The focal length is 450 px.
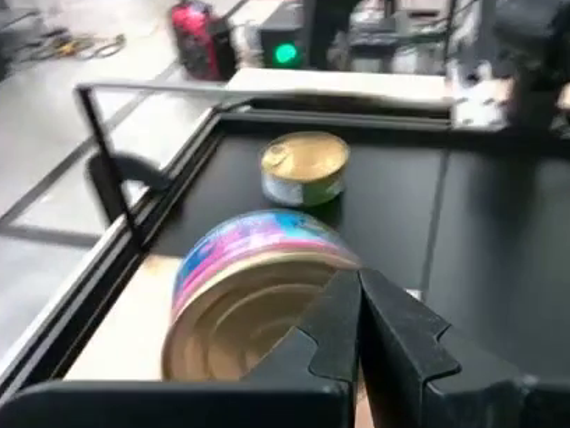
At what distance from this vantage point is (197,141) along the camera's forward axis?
1.724 feet

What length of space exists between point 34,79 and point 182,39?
1067mm

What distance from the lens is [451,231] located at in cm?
39.0

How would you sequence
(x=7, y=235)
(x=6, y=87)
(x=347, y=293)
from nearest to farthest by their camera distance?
(x=347, y=293) → (x=7, y=235) → (x=6, y=87)

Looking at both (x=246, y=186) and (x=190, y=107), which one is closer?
(x=246, y=186)

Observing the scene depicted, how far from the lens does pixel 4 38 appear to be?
11.284 ft

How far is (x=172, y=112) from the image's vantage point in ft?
8.266

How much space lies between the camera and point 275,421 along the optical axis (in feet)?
0.112

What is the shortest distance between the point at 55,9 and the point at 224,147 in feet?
14.189

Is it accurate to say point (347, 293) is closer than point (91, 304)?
Yes

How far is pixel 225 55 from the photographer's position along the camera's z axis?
260.2cm

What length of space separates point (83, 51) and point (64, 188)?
182.9 cm

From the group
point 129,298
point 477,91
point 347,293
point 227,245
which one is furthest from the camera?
point 477,91

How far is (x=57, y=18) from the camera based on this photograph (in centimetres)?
395.9

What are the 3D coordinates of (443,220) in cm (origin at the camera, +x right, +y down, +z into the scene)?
(14.5, 0.6, 40.2)

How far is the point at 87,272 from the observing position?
0.378 meters

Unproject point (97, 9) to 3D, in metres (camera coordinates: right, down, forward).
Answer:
(-1.636, -1.793, 4.070)

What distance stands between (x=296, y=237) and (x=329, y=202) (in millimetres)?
285

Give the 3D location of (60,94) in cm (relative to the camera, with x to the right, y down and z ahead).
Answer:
(-135.2, -72.5, 283.8)

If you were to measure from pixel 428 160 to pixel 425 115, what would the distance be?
95 mm

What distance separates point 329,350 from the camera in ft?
0.216

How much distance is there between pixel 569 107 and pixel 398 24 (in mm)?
2244

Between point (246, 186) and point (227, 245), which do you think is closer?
point (227, 245)
